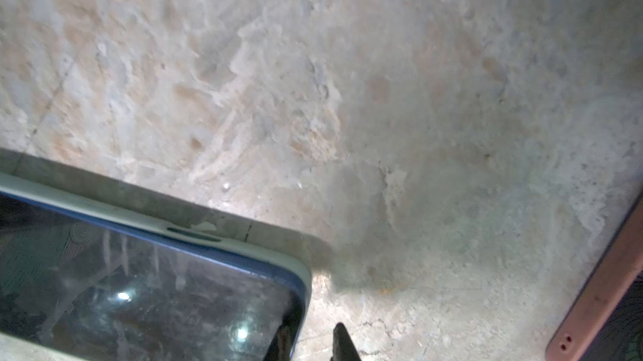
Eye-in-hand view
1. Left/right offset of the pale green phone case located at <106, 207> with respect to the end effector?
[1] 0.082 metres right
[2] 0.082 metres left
2
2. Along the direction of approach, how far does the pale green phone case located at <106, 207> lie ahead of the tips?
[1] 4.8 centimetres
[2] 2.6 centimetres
2
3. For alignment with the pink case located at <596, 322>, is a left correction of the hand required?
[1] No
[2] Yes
1
